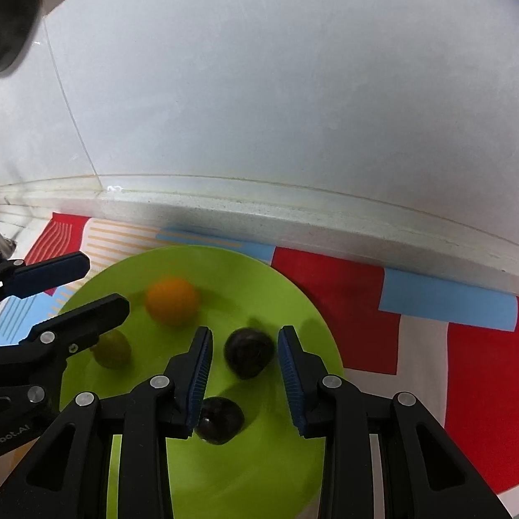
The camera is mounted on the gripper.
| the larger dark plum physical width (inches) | 1 |
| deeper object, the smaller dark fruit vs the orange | orange |
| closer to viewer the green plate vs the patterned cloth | green plate |
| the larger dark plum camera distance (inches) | 5 |
